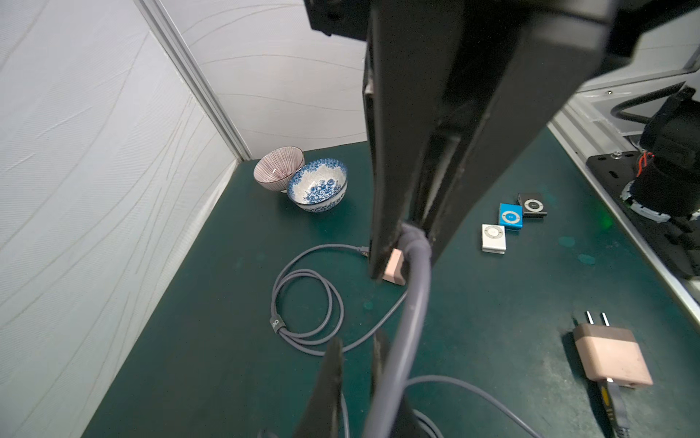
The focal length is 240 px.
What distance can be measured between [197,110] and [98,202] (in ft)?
0.976

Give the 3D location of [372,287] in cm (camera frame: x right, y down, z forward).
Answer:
(3.8, 10.4, 35.8)

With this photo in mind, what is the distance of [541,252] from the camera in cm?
32.8

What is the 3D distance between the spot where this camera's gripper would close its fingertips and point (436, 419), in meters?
0.235

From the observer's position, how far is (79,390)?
0.348 m

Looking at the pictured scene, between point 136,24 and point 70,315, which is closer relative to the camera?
point 70,315

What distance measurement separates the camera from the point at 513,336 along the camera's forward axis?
278 mm

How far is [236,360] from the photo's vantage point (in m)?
0.342

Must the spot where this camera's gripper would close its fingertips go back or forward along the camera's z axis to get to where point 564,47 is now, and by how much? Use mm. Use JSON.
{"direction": "back", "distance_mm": 50}

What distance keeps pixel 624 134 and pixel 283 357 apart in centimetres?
64.0

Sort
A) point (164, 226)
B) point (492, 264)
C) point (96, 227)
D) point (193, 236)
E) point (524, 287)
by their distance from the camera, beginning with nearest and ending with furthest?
point (524, 287) → point (492, 264) → point (96, 227) → point (164, 226) → point (193, 236)

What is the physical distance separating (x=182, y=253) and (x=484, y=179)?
59.6cm

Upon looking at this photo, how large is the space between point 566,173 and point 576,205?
6.6cm

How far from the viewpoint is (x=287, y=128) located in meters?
0.656

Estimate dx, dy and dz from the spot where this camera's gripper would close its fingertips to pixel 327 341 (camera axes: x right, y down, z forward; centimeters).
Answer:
(-2.5, 11.2, 23.1)

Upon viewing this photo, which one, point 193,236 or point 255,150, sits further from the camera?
point 255,150

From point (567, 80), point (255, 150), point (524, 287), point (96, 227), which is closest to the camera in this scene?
point (567, 80)

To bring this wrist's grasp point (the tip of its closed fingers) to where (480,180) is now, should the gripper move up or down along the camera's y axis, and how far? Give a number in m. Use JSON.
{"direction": "up", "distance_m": 0.058}

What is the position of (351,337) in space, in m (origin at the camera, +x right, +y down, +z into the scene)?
(0.007, 0.155, 0.322)

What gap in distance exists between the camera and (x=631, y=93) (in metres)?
0.474

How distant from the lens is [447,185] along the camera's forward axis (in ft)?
0.222

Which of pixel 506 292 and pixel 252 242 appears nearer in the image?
pixel 506 292

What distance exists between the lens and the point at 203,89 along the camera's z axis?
58.7cm

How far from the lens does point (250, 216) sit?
53.0cm

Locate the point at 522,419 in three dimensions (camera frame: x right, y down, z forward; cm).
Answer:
(17.0, 18.8, 23.6)

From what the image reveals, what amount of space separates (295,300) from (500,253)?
0.304 meters

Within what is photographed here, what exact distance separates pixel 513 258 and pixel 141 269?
0.607m
